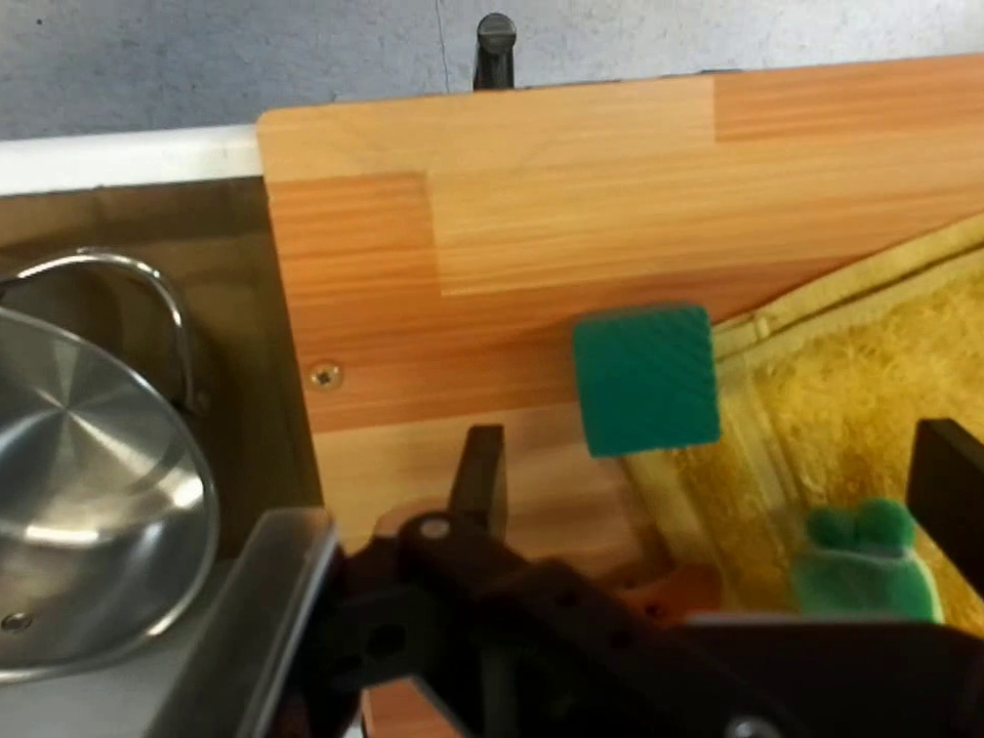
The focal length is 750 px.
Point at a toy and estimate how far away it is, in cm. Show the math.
Pixel: (861, 578)
Opposite edges: (798, 556), (922, 561)
Apparent size = sqrt((922 - 798)^2 + (561 - 556)^2) = 124 px
True size ≈ 2.9 cm
Distance from the camera = focal length * true size / apparent size = 750 * 2.9 / 124 = 17.5 cm
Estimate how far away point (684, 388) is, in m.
0.169
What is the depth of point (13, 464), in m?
0.256
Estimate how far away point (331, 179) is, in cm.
17.2
